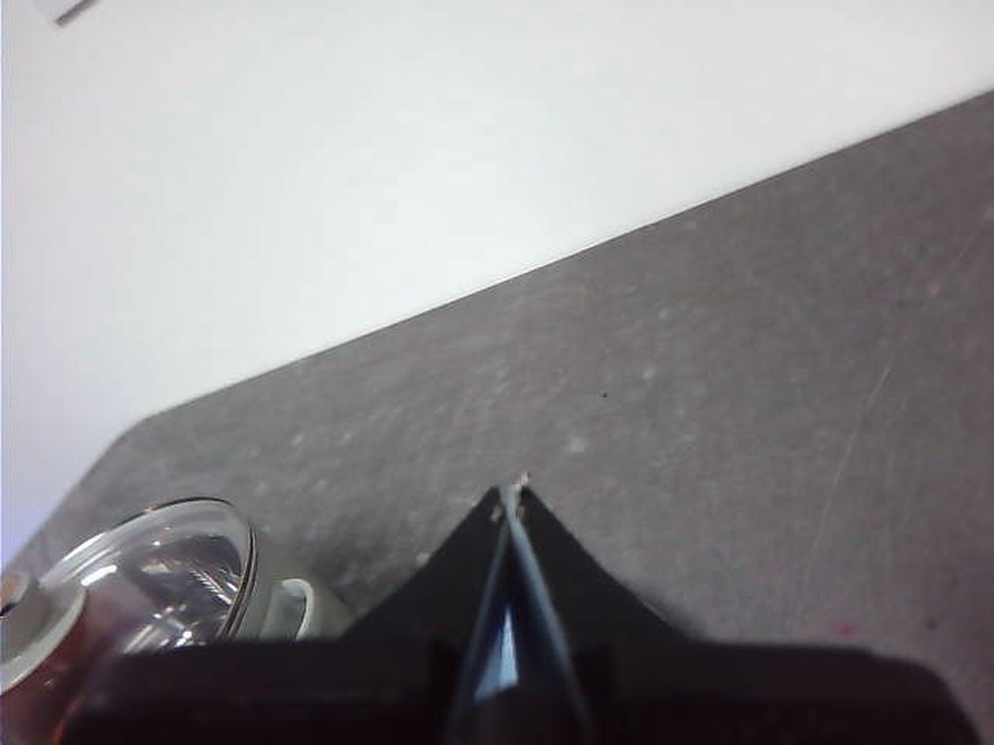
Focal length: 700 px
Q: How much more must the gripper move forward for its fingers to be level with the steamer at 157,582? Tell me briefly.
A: 268 mm forward.
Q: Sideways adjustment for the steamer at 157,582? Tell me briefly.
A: Should be 231 mm to the left.
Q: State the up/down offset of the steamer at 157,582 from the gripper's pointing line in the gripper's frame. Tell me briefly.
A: Should be 227 mm down.
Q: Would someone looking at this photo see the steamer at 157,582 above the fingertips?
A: No.
